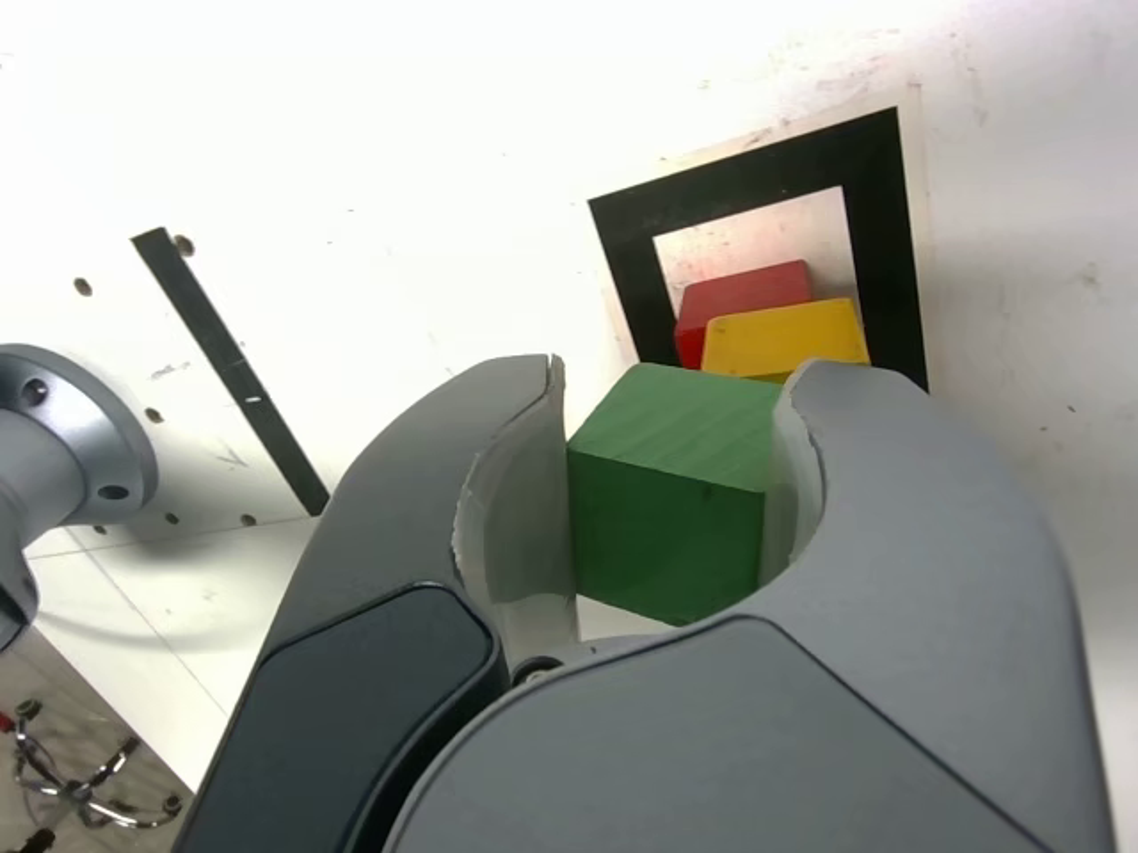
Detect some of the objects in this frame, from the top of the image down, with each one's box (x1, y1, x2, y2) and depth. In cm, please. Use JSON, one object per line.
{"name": "red block", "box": [674, 259, 811, 370], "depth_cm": 21.9}
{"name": "yellow block", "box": [702, 299, 870, 382], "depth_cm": 18.0}

